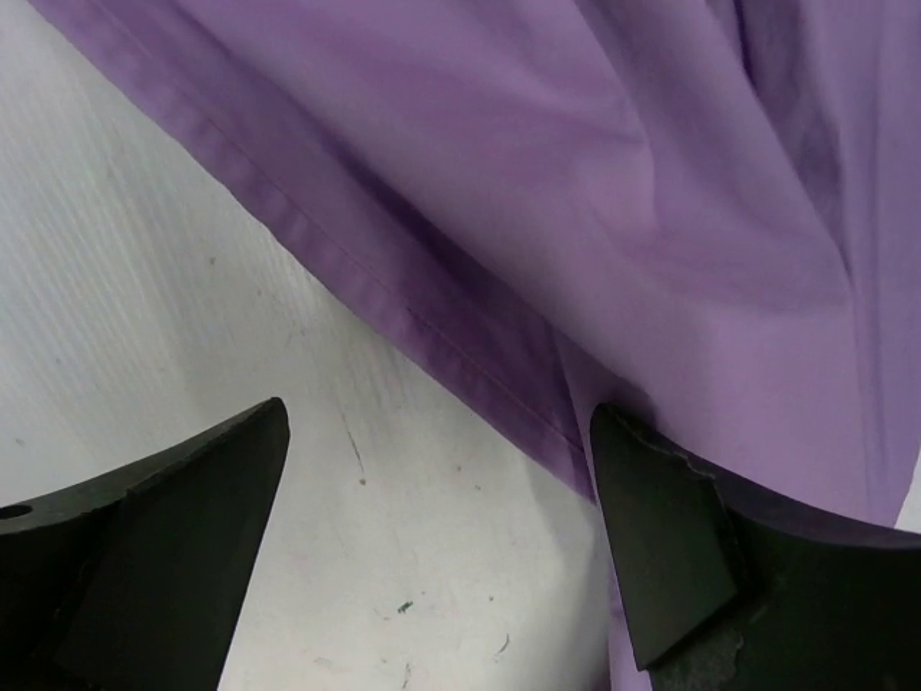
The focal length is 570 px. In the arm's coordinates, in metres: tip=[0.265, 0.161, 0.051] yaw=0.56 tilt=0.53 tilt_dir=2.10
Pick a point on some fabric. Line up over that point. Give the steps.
Fabric: pixel (432, 303)
Going straight down, the gripper lands at: (439, 376)
Gap right in the image ≈ -0.002 m
Gap up in the image ≈ 0.023 m
Image right, in the arm's axes = (cos(yaw), sin(yaw)) = (cos(0.56), sin(0.56)) = (0.847, 0.531)
Image up, in the arm's axes = (-sin(yaw), cos(yaw)) = (-0.531, 0.847)
Move = gap right × image right + gap up × image up = -0.002 × (0.847, 0.531) + 0.023 × (-0.531, 0.847) = (-0.014, 0.018) m
Target = tip + move = (0.265, 0.161) + (-0.014, 0.018) = (0.251, 0.179) m
Length of the move = √((-0.014)² + 0.018²) = 0.023 m
Lined up before moving (within 0.02 m)? 0.023 ≥ 0.02, so no
